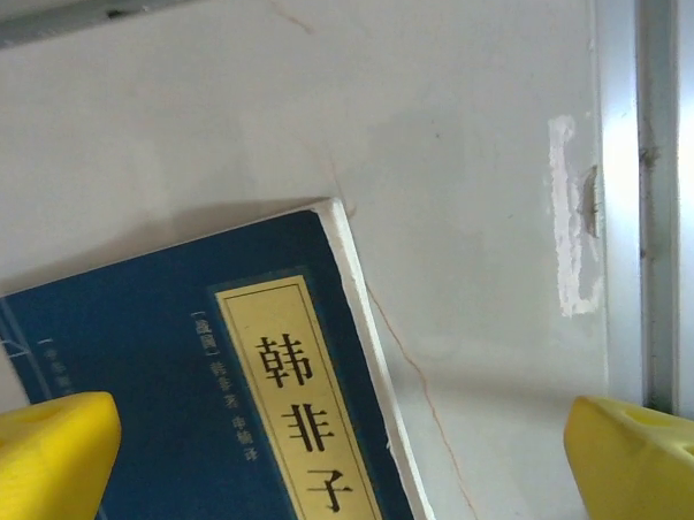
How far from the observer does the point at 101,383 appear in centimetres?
14.9

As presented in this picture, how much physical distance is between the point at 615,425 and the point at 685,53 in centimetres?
9.5

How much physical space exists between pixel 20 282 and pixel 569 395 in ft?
0.611

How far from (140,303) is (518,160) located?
119 mm

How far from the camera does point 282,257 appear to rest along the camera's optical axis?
0.417ft

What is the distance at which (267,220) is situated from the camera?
0.409 ft

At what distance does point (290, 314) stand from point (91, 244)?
0.074m

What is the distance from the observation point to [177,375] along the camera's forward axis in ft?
0.467

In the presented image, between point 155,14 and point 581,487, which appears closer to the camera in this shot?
point 581,487

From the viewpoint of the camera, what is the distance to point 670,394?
0.136m

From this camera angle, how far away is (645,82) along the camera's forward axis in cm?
11.6

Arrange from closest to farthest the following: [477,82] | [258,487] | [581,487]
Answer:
1. [581,487]
2. [477,82]
3. [258,487]

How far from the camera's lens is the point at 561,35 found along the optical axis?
117 mm

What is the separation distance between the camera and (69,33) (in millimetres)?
133

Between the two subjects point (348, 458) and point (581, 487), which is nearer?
point (581, 487)

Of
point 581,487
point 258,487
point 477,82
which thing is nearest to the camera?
point 581,487

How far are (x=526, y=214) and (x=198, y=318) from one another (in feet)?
0.331

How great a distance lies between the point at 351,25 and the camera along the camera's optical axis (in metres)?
0.123

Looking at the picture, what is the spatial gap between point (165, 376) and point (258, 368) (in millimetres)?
33

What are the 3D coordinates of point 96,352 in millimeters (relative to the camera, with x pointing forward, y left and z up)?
(146, 83, -30)

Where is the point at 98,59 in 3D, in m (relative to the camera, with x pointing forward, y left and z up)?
(0.134, 0.075, 0.061)

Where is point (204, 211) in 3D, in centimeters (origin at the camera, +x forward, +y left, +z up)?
(14.0, 4.5, 1.5)
